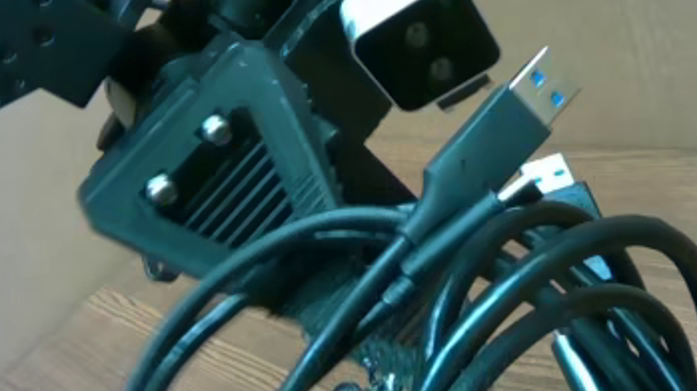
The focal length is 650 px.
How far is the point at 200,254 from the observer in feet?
0.534

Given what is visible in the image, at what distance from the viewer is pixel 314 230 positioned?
13.8 centimetres

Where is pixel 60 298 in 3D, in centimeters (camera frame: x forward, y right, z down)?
(100.5, -41.9, 15.1)

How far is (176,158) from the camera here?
0.170m

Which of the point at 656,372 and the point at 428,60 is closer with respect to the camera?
the point at 656,372

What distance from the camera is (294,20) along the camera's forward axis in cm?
25.9

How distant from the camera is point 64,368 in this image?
35.21 inches

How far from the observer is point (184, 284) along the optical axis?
35.75 inches

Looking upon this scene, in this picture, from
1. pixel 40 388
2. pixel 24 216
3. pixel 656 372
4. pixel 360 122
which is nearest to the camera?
pixel 656 372

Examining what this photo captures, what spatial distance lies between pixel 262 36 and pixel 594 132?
544 millimetres

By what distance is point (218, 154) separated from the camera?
17.1 centimetres

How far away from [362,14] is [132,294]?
843 mm

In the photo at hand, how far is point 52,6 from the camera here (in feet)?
0.745

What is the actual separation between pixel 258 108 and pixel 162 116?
2.8 cm

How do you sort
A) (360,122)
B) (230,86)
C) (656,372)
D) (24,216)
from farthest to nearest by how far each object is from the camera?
1. (24,216)
2. (360,122)
3. (230,86)
4. (656,372)

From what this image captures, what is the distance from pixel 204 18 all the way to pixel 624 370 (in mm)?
214

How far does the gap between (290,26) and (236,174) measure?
0.349 ft

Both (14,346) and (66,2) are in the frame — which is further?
(14,346)

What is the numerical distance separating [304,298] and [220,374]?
0.618m

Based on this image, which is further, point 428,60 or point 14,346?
point 14,346

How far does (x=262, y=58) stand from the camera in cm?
16.7

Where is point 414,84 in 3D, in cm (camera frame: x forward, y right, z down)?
(21.7, 2.3, -3.8)

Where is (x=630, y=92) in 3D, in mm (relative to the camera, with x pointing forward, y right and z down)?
(641, 292, -107)
